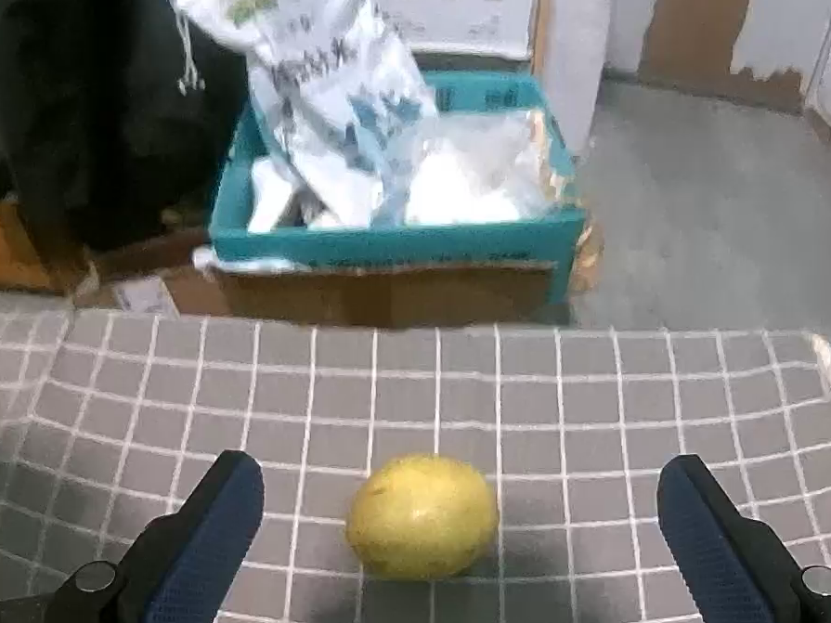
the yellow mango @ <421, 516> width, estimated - 7.9 cm.
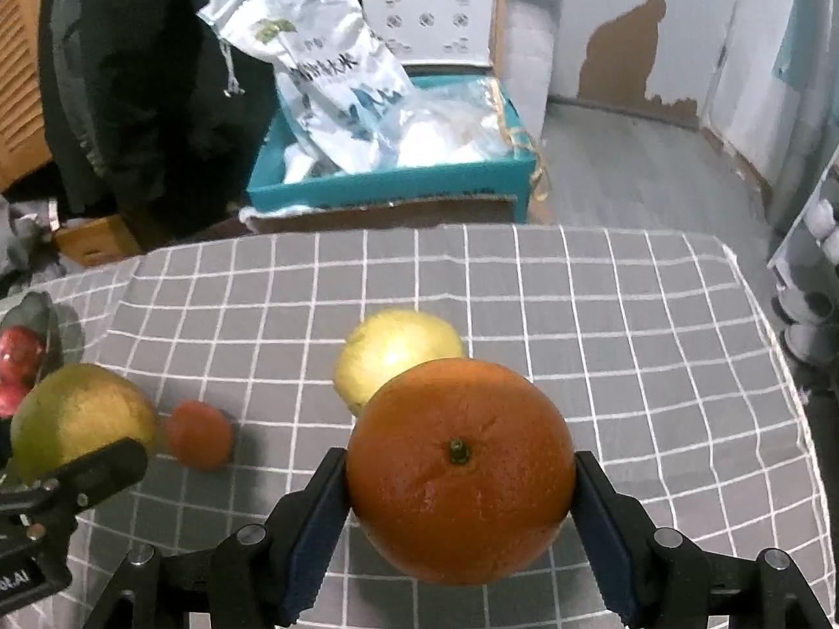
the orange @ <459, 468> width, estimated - 5.9 cm.
